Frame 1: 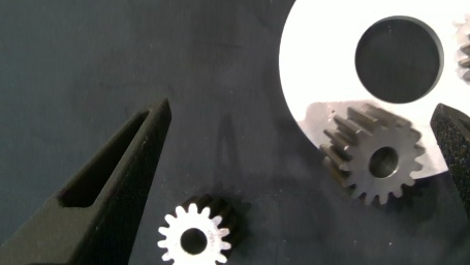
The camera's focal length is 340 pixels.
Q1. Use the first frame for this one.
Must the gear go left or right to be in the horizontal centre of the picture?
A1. Left.

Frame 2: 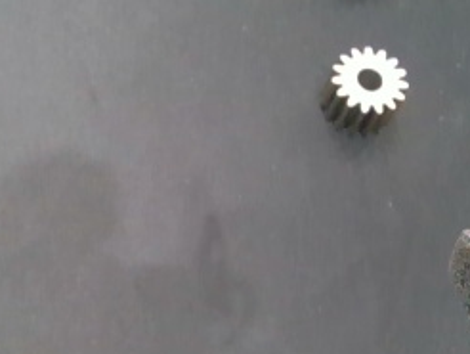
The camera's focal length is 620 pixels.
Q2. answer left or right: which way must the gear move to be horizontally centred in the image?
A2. Left.

